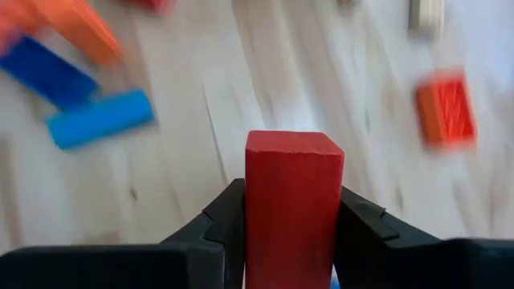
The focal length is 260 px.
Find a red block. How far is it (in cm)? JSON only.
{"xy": [295, 160], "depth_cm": 7.5}
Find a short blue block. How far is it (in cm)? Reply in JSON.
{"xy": [42, 71], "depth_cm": 20.3}
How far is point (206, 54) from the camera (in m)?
0.239
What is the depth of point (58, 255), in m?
0.034
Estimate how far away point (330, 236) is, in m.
0.082
